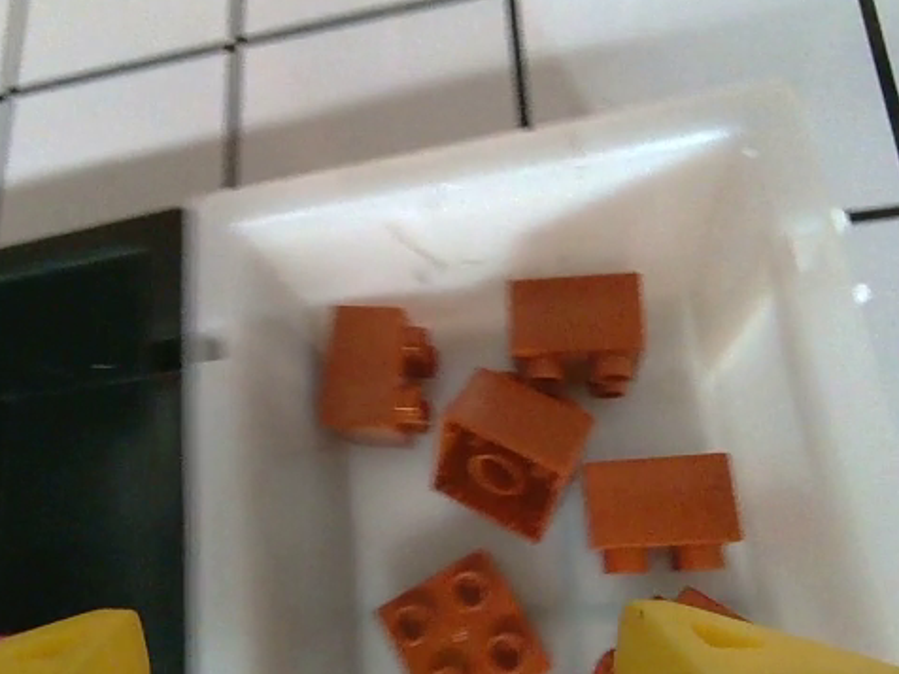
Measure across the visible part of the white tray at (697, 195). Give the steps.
Actual size: about 12.2 cm
Edge pixels: (190, 551), (885, 411)
Size in pixels = sqrt((885 - 190)^2 + (551 - 411)^2) = 709 px
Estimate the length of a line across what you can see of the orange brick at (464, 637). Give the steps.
Actual size: about 3.1 cm
Edge pixels: (407, 672), (519, 606)
Size in pixels = sqrt((519 - 407)^2 + (672 - 606)^2) = 130 px
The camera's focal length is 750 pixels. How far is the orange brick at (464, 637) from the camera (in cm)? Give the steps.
Distance = focal length * actual size / size in pixels = 750 * 3.1 / 130 = 17.9 cm
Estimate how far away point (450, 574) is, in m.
0.182
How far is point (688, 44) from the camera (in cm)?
22.7
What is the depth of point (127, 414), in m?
0.237
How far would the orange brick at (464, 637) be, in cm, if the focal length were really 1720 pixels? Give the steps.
Distance = focal length * actual size / size in pixels = 1720 * 3.1 / 130 = 41.0 cm
